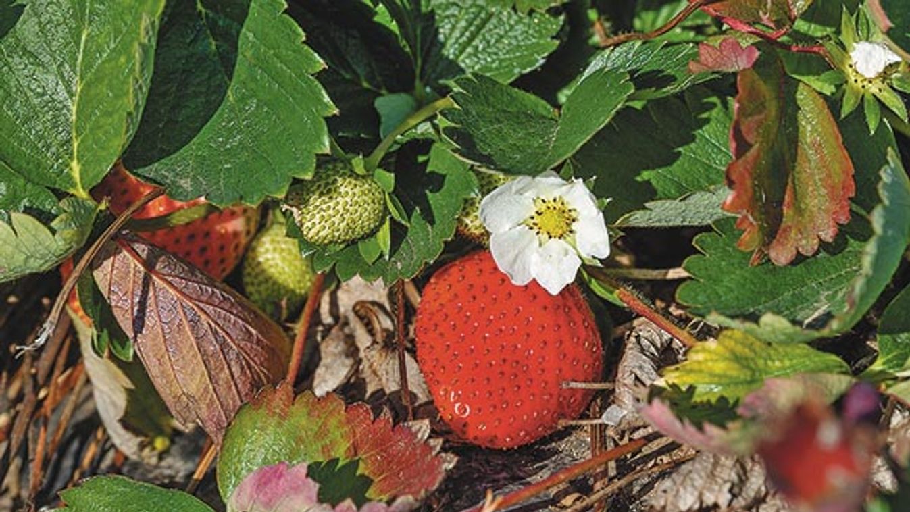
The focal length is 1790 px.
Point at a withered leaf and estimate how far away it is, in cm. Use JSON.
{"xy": [784, 167], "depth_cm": 31.4}
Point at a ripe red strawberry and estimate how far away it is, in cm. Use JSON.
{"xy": [178, 240], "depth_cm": 36.2}
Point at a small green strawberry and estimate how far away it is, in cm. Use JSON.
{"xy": [277, 271], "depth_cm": 37.4}
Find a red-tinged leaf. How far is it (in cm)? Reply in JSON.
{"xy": [330, 441], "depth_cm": 32.2}
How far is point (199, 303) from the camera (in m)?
0.344
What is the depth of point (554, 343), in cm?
33.5
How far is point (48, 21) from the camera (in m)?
0.333
